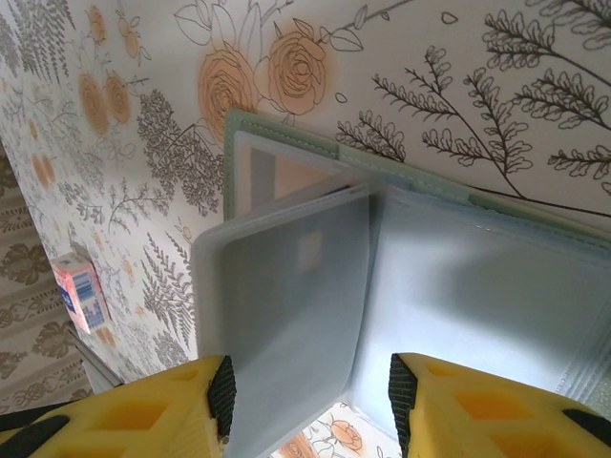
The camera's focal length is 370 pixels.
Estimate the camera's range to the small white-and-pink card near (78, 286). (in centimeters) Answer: 37.0
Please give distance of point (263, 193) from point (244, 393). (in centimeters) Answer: 8.1
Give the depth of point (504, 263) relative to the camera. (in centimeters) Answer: 9.9
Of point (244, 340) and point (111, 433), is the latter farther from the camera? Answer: Nope.
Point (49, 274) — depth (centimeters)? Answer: 60.1
